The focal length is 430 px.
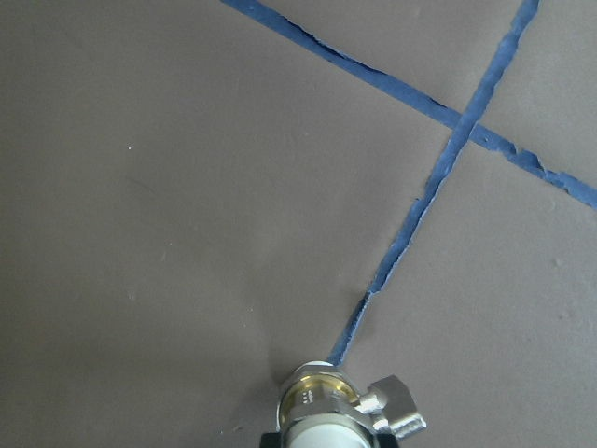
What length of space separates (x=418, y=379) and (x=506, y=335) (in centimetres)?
5.5

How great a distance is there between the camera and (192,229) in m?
0.241

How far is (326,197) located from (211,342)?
0.103 metres

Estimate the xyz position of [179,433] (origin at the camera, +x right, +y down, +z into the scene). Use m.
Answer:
(-0.066, 0.114, 0.240)

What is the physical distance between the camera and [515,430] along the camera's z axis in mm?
241

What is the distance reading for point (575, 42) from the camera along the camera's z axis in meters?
0.242

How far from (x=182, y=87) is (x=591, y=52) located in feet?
0.756

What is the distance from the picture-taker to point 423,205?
24.1cm

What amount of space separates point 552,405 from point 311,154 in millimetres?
195

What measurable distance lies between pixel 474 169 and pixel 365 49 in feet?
0.297

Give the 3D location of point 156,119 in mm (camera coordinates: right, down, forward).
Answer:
(-79, -59, 241)

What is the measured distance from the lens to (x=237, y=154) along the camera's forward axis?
0.241 meters

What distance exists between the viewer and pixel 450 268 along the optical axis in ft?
0.792

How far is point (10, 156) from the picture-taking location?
0.788ft

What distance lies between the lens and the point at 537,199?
24.2 centimetres

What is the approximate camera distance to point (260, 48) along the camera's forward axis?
24.2 cm

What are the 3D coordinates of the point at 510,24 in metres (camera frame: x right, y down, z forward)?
(0.119, -0.113, 0.242)

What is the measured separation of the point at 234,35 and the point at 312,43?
0.142 ft
